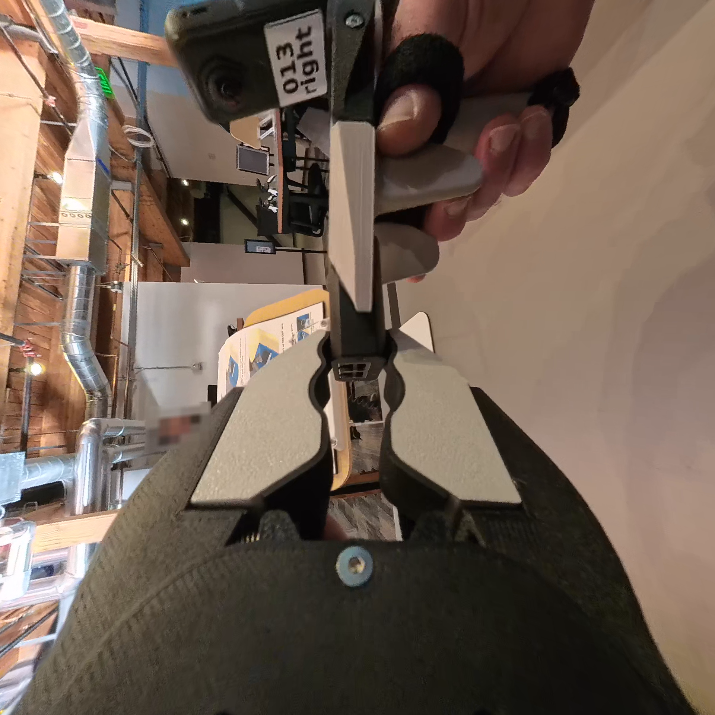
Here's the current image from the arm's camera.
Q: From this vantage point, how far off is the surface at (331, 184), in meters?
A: I'd say 0.108 m.
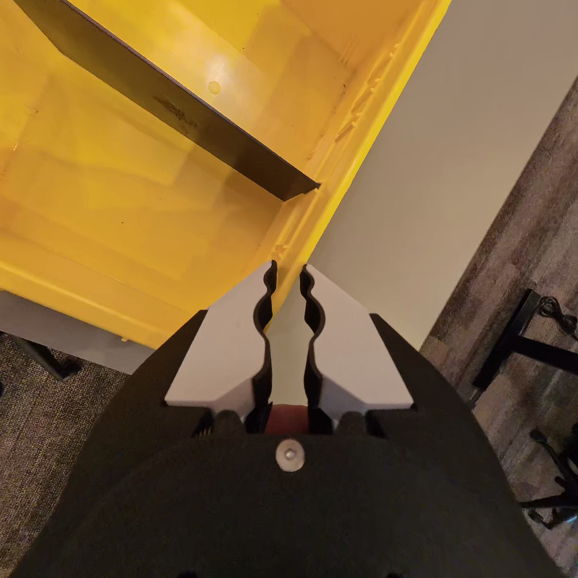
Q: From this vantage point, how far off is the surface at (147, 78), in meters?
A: I'd say 0.137 m.
